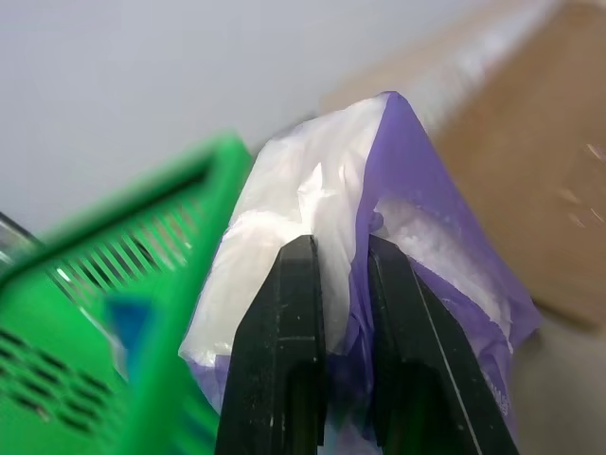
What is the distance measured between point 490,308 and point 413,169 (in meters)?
0.053

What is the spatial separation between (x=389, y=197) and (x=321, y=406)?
6.2 centimetres

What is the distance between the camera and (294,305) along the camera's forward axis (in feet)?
0.211

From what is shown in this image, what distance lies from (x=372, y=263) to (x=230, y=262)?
52 mm

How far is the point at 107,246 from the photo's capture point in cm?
26.9

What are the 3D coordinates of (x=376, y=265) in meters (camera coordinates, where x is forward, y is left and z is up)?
(0.074, -0.014, -0.007)

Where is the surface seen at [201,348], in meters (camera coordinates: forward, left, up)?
(0.095, 0.026, -0.030)

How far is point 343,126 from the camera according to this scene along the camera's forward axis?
0.399 feet

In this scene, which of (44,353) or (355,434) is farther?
(44,353)

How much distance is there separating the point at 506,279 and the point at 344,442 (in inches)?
3.53

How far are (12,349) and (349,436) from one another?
1.066ft

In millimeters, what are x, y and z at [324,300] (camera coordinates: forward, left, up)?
(73, -4, -14)

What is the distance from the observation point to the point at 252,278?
0.330 feet

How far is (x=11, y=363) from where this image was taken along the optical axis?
285 mm

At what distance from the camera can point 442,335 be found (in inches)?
2.45

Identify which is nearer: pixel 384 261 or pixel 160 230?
pixel 384 261

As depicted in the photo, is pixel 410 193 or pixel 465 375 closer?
pixel 465 375

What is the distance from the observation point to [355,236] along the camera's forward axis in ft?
0.262

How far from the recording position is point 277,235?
10.4cm

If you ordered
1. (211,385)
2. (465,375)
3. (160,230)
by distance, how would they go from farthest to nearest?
(160,230), (211,385), (465,375)

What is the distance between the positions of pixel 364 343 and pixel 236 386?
0.078 ft

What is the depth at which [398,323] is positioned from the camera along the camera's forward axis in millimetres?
62

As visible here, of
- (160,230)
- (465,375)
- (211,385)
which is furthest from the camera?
(160,230)
